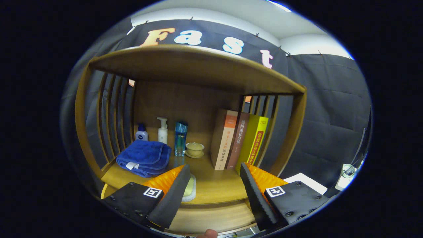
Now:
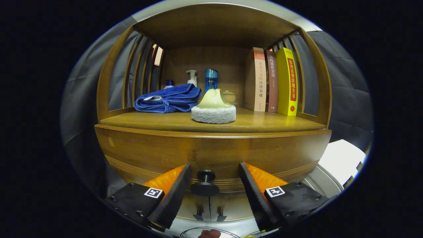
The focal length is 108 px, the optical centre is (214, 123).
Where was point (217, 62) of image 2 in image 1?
[189, 109]
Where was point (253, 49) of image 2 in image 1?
[227, 113]
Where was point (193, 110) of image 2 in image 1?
hidden
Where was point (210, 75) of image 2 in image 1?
[180, 129]
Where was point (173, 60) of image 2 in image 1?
[145, 100]
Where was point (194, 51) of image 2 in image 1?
[167, 91]
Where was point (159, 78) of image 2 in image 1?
[131, 120]
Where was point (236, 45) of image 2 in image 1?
[213, 89]
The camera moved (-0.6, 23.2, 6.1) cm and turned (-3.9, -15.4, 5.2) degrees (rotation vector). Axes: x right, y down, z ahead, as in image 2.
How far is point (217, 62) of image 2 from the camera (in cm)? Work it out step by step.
Match in image 1: (189, 109)
Lens distortion: too large to triangulate
Estimated depth ≈ 44.4 cm
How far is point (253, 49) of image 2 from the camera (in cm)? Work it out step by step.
Match in image 1: (227, 113)
Lens distortion: too large to triangulate
Estimated depth ≈ 27.5 cm
